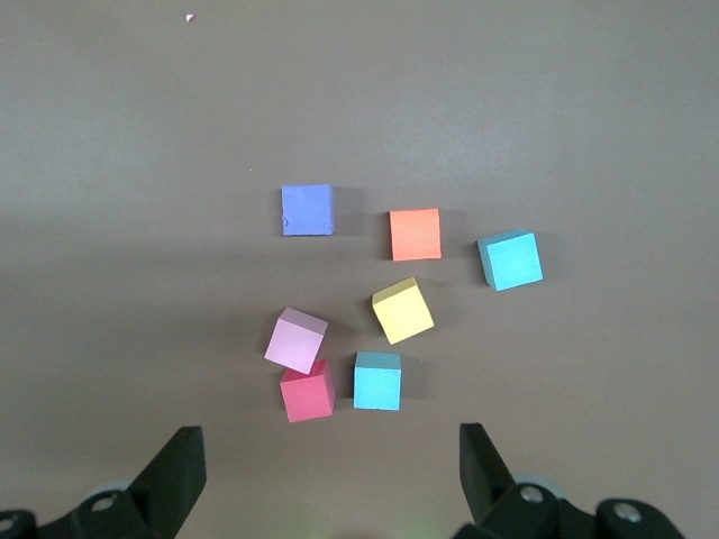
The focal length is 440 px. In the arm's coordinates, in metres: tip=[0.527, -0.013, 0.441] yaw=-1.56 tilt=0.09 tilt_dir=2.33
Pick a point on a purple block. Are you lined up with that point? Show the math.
Purple block: at (298, 334)
Spot straight below the gripper: (372, 257)
Gap right in the image ≈ -0.095 m
Gap up in the image ≈ -0.090 m
Image right, in the arm's axes = (cos(yaw), sin(yaw)) = (cos(-1.56), sin(-1.56)) = (0.011, -1.000)
Image up, in the arm's axes = (-sin(yaw), cos(yaw)) = (1.000, 0.011)
Move = gap right * image right + gap up * image up = -0.095 * (0.011, -1.000) + (-0.090) * (1.000, 0.011) = (-0.091, 0.094) m
New position = tip + move = (0.527, -0.013) + (-0.091, 0.094) = (0.436, 0.081) m
Distance to move = sqrt((-0.091)^2 + 0.094^2) = 0.131 m
Lined up (within 0.02 m)? 0.131 >= 0.02, so no
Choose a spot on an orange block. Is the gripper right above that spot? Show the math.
Orange block: at (416, 227)
Spot straight below the gripper: (372, 257)
Gap right in the image ≈ 0.056 m
Gap up in the image ≈ 0.045 m
Image right, in the arm's axes = (cos(yaw), sin(yaw)) = (cos(-1.56), sin(-1.56)) = (0.011, -1.000)
Image up, in the arm's axes = (-sin(yaw), cos(yaw)) = (1.000, 0.011)
Move = gap right * image right + gap up * image up = 0.056 * (0.011, -1.000) + 0.045 * (1.000, 0.011) = (0.046, -0.056) m
New position = tip + move = (0.527, -0.013) + (0.046, -0.056) = (0.573, -0.069) m
Distance to move = sqrt(0.046^2 + (-0.056)^2) = 0.072 m
Lined up (within 0.02 m)? 0.072 >= 0.02, so no
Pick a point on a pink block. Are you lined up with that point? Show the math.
Pink block: at (308, 393)
Spot straight below the gripper: (372, 257)
Gap right in the image ≈ -0.086 m
Gap up in the image ≈ -0.175 m
Image right, in the arm's axes = (cos(yaw), sin(yaw)) = (cos(-1.56), sin(-1.56)) = (0.011, -1.000)
Image up, in the arm's axes = (-sin(yaw), cos(yaw)) = (1.000, 0.011)
Move = gap right * image right + gap up * image up = -0.086 * (0.011, -1.000) + (-0.175) * (1.000, 0.011) = (-0.176, 0.084) m
New position = tip + move = (0.527, -0.013) + (-0.176, 0.084) = (0.351, 0.071) m
Distance to move = sqrt((-0.176)^2 + 0.084^2) = 0.195 m
Lined up (within 0.02 m)? 0.195 >= 0.02, so no
